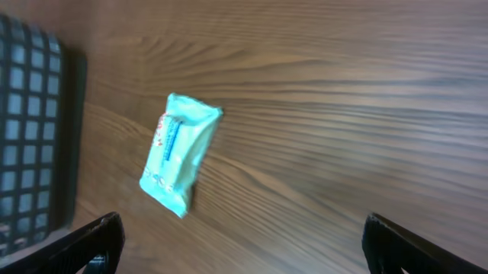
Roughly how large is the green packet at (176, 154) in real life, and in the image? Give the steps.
Real size ≈ 12.9 cm
Opposite edges: (160, 202), (196, 99)
Apparent size = sqrt((196 - 160)^2 + (202 - 99)^2) = 109 px
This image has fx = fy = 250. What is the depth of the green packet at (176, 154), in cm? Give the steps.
Distance from the camera = focal length * real size / apparent size = 250 * 12.9 / 109 = 29.6 cm
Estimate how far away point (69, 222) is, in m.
0.44
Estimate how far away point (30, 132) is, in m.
0.36
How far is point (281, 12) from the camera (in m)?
0.25
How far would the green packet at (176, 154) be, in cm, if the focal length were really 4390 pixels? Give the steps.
Distance from the camera = focal length * real size / apparent size = 4390 * 12.9 / 109 = 519.6 cm
